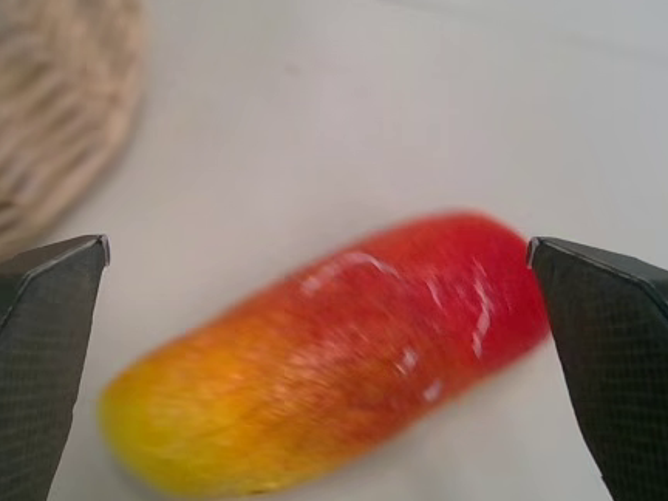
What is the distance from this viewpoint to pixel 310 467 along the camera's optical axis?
145 millimetres

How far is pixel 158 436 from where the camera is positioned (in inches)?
5.43

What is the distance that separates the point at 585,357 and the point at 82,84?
151 millimetres

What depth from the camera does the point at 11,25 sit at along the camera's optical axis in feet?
0.454

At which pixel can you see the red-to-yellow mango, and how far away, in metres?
(333,353), 0.145 metres

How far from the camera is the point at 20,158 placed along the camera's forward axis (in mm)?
160

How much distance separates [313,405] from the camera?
142 millimetres

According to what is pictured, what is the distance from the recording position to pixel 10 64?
0.142 m

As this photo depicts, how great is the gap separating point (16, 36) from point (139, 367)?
8.7cm

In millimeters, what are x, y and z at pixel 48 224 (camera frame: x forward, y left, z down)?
(199, 97, -8)

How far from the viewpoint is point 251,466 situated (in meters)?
0.139

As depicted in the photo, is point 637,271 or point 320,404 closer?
point 637,271

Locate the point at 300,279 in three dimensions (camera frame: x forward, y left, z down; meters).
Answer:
(0.158, 0.009, 0.007)

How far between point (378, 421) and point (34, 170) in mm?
116

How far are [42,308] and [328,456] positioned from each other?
8.9 centimetres

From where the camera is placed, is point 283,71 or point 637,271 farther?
point 283,71

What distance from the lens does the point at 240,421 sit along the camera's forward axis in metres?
0.139

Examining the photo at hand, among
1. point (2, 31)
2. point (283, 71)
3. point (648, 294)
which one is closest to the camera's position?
point (648, 294)
